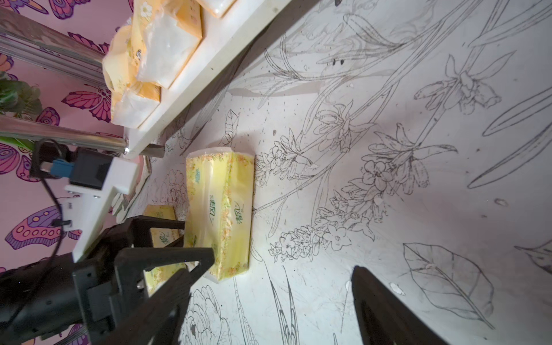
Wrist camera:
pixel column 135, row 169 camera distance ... 196 mm
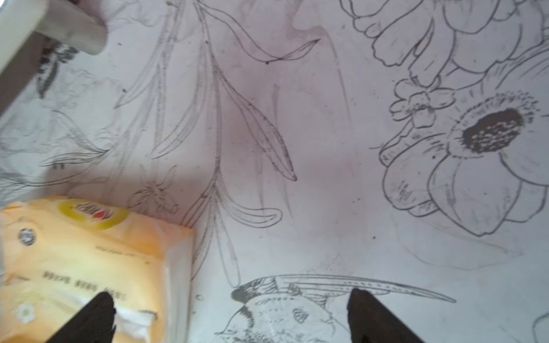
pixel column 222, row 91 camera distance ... 154 mm
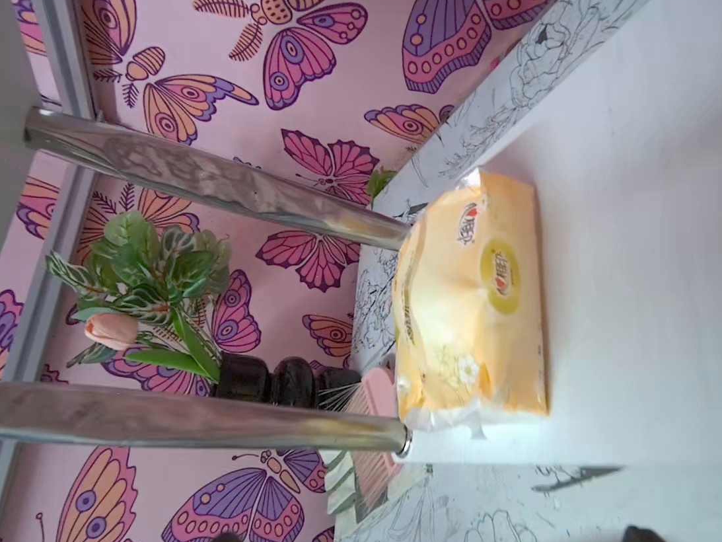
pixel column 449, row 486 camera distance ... 382 mm
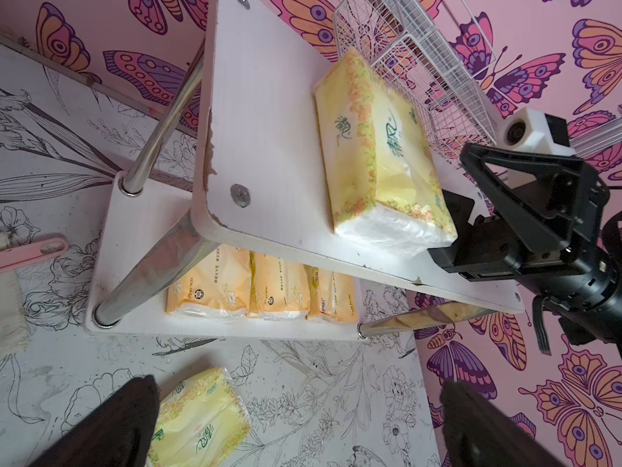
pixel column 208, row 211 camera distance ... 137 mm
